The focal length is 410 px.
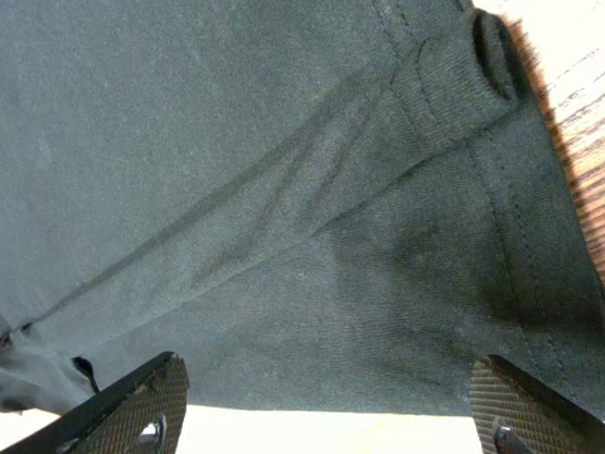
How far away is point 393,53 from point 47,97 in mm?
188

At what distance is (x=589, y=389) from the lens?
11.7 centimetres

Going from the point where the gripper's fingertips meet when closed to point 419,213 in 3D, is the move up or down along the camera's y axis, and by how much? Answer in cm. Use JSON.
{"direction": "up", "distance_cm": 3.9}

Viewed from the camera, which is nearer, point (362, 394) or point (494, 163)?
point (494, 163)

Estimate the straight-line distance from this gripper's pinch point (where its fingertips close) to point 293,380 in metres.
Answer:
0.12

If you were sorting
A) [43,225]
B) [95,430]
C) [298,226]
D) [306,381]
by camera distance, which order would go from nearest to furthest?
[95,430]
[298,226]
[306,381]
[43,225]

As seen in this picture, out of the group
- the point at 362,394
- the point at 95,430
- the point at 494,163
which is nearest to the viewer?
the point at 95,430

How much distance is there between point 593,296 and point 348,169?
0.08 meters

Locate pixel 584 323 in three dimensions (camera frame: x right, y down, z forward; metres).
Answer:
(0.080, 0.027, 0.110)

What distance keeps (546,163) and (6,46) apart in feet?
0.82

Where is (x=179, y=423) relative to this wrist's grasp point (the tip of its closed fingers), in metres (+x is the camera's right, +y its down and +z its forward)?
(-0.034, 0.010, 0.000)

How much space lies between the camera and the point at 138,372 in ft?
0.27

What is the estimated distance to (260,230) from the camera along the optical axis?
0.537ft

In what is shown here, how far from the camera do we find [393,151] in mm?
115

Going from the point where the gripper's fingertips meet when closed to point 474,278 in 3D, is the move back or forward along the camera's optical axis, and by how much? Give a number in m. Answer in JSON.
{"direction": "forward", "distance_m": 0.030}

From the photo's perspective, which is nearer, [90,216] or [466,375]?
[466,375]

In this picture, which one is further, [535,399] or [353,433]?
[353,433]

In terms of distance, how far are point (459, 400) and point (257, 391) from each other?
11.9cm

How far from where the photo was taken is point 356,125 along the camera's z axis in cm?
11.8

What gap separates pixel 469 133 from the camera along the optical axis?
10.1 cm

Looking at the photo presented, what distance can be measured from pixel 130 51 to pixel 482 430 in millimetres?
175

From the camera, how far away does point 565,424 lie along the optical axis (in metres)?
0.06

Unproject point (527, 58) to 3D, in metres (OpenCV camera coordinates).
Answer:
(0.052, -0.039, 0.090)

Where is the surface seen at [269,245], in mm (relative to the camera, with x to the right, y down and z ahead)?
(-13, 7, 166)

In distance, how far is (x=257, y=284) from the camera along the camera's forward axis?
188mm

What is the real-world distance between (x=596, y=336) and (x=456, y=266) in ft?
0.14

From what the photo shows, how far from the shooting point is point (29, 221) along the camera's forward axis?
301 millimetres
